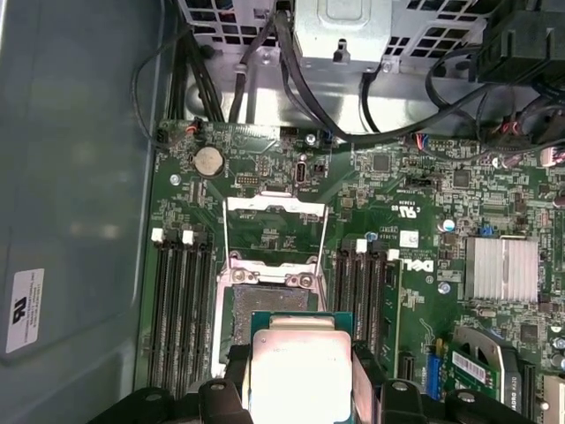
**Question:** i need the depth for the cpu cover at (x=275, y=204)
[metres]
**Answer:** Around 0.249 m

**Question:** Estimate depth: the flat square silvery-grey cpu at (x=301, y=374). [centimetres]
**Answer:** Around 14.6 cm

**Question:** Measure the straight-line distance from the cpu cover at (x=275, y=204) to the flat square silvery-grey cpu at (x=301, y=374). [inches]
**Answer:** Around 5.0 in

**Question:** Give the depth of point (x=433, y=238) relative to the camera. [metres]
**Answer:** Around 0.247 m

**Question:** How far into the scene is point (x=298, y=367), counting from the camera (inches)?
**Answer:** Around 5.8 in

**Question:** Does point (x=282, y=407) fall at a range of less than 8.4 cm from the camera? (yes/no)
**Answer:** No

